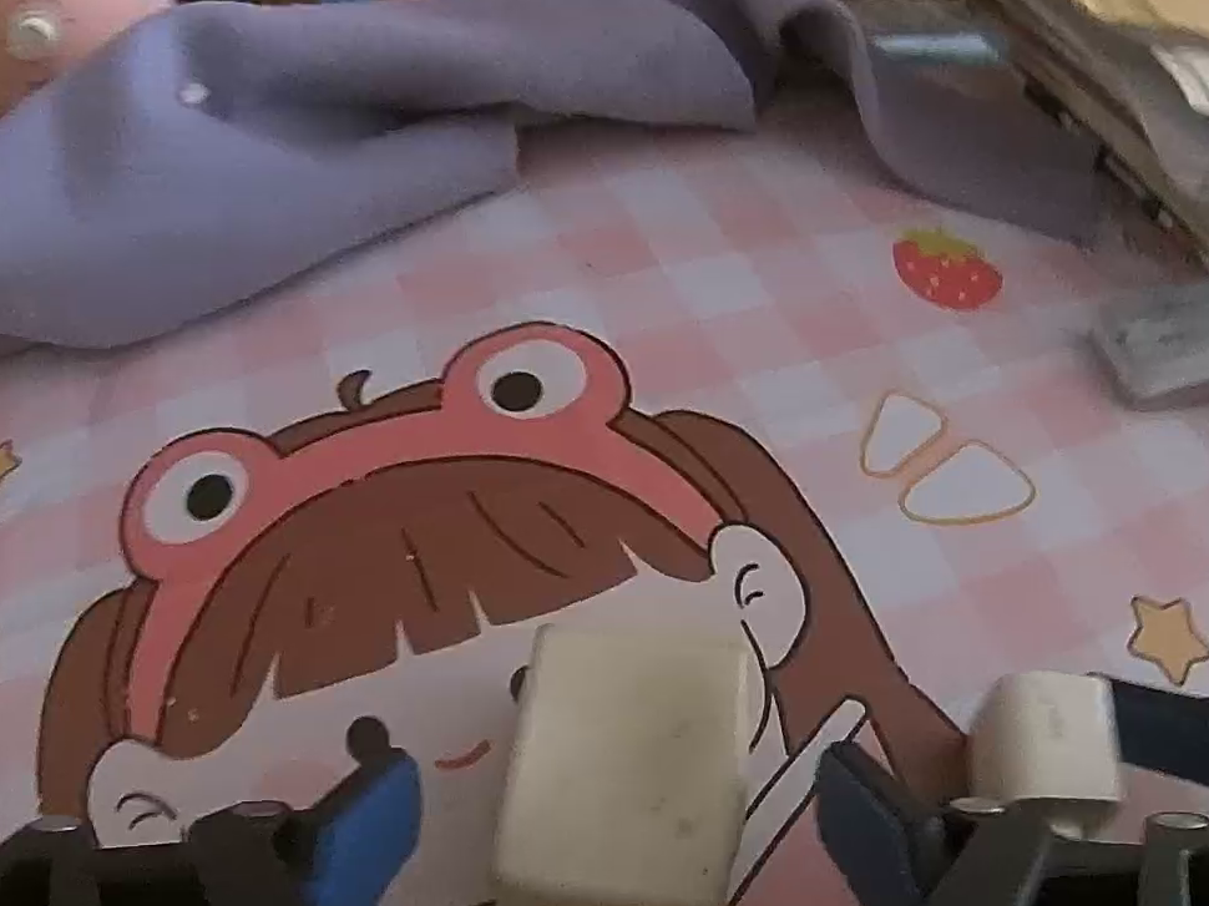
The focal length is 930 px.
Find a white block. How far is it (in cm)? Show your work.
Location: (623, 800)
Edges: (510, 764), (745, 795)
Apparent span = √((745 − 510)² + (795 − 764)²) = 237 px
Physical span ≈ 4.1 cm
Depth = focal length × physical span ÷ apparent span = 930 × 4.1 ÷ 237 = 16.1 cm
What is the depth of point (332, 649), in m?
0.201
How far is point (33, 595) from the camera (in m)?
0.205
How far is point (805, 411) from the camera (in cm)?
24.3
